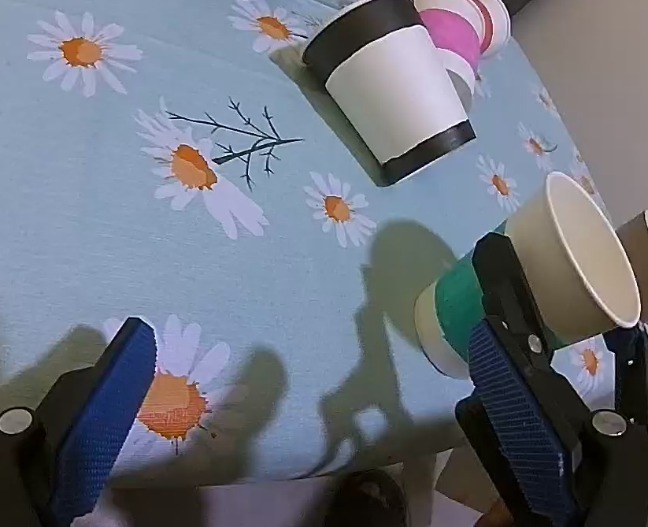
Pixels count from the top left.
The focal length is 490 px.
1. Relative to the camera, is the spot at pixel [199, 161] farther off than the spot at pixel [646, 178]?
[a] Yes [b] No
[b]
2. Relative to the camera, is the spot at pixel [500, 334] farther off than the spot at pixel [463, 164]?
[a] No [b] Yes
[a]
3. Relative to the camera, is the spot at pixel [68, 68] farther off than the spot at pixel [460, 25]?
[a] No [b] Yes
[a]
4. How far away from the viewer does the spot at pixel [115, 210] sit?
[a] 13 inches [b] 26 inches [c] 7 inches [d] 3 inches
[c]
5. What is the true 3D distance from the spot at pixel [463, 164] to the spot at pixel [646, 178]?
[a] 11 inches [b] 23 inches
[b]
